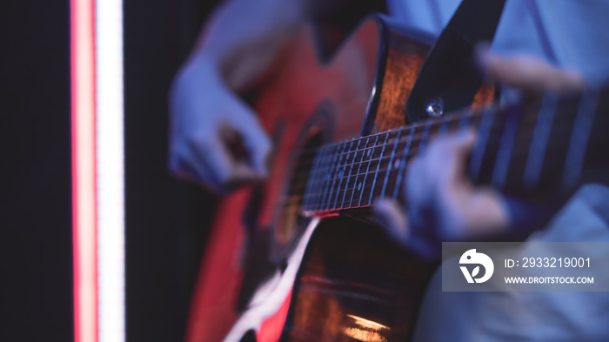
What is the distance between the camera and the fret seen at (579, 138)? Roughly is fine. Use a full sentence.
The range from the camera to the fret seen at (579, 138) is 28 centimetres.
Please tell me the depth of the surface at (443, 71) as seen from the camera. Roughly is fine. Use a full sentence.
Along the camera's viewing axis, the surface at (443, 71) is 39 centimetres out.
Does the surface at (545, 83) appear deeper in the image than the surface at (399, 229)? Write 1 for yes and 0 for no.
0
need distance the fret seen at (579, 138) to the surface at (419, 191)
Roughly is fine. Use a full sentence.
In the real scene, the fret seen at (579, 138) and the surface at (419, 191) are separated by 9 centimetres, point to point.
